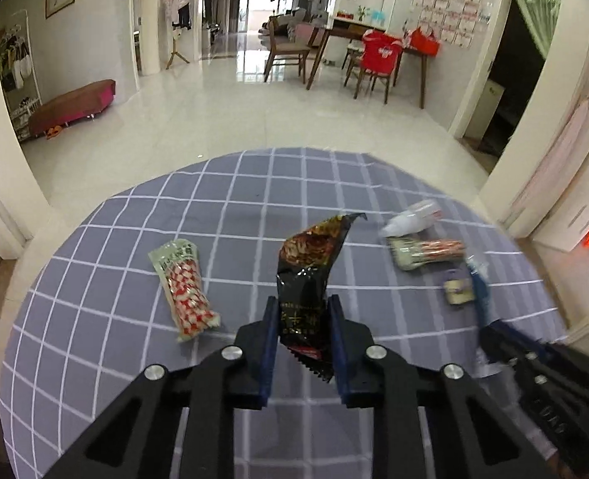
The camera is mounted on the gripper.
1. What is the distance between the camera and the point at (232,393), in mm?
65 millimeters
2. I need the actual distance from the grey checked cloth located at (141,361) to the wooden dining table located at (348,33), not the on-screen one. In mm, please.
2826 millimeters
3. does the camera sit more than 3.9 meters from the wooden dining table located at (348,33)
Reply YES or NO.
NO
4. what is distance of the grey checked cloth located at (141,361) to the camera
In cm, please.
12.0 centimeters
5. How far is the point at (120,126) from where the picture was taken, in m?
1.660 meters
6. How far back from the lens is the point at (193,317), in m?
0.135 meters
